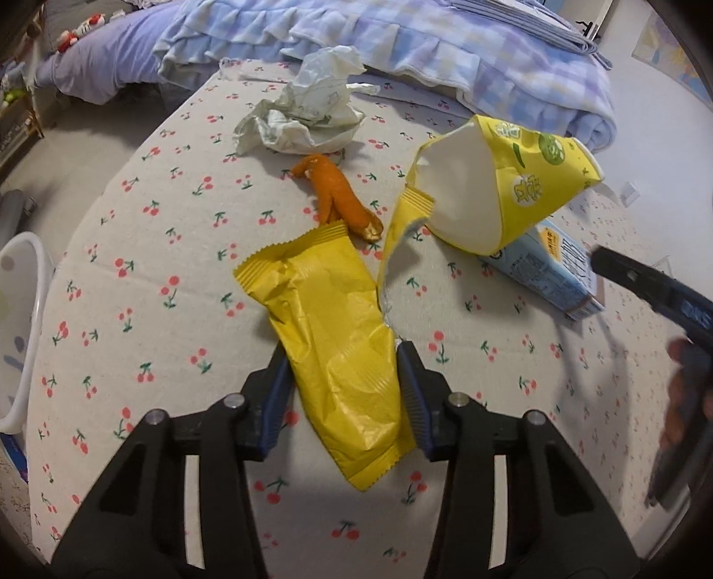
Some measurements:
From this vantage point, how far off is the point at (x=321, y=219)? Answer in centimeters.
Depth: 15.5 cm.
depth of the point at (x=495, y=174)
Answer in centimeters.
It's 10.7 cm away.
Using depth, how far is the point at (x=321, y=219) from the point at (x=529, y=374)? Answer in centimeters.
roughly 16.9 cm
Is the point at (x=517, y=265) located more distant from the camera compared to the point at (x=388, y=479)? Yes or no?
yes
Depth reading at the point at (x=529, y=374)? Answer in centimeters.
Roughly 14.6 cm from the viewpoint.
